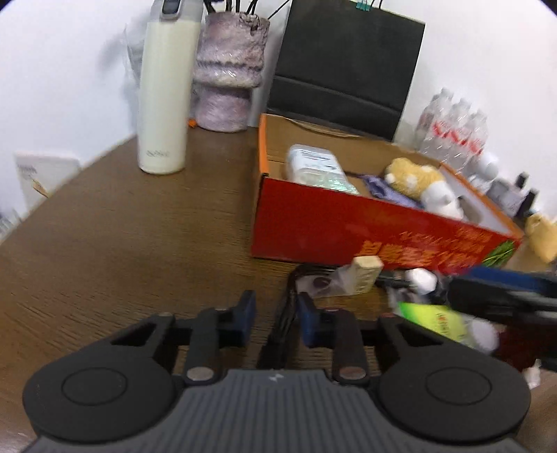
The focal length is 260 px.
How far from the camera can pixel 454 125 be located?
475mm

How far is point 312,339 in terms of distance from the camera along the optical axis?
96 mm

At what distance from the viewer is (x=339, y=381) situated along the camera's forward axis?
0.187ft

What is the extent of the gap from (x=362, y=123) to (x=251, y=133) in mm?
220

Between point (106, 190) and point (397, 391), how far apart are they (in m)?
0.311

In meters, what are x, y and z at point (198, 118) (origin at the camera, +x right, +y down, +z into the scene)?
(-0.158, -0.234, 0.471)

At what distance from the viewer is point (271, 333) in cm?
15.7

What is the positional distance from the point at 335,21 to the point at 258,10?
16.8cm

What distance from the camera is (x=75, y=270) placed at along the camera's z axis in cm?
15.6

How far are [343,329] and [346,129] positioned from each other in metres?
0.448

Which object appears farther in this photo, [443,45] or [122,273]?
[443,45]

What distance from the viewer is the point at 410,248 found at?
0.672 feet

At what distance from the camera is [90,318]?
0.132 m

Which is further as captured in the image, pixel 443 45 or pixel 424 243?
pixel 443 45

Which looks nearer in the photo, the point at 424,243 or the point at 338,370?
the point at 338,370

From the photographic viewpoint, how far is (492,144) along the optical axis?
0.520 m

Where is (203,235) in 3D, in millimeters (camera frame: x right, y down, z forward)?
(-64, 1, 220)

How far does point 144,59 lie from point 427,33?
58.7 cm

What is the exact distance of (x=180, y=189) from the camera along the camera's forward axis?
274 millimetres

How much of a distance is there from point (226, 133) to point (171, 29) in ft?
0.936

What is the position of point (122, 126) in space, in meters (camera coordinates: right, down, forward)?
(-0.410, -0.287, 0.559)

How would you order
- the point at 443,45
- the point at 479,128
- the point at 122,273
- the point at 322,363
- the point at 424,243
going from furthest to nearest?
the point at 479,128, the point at 443,45, the point at 424,243, the point at 122,273, the point at 322,363

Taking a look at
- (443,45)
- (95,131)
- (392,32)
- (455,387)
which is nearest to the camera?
(455,387)
